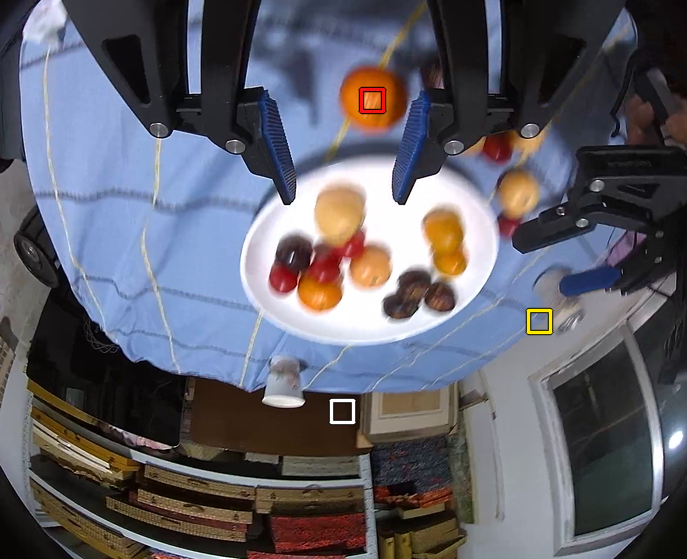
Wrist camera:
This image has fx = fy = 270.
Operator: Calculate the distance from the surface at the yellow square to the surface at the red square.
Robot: approx. 53.7 centimeters
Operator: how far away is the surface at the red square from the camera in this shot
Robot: approx. 13.2 centimeters
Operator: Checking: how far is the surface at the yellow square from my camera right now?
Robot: approx. 44.2 centimeters
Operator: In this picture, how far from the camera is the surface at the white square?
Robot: approx. 124.2 centimeters
